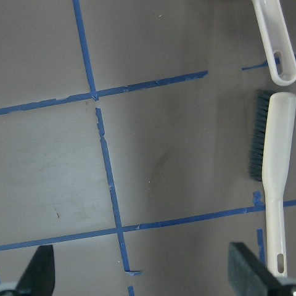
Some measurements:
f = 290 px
how far do the fingers have to go forward to get to the brush at 275,185
A) 10 in
B) 4 in
C) 6 in
A
Gripper needs to go left or right to reach the brush at 275,185?
A) right
B) left
A
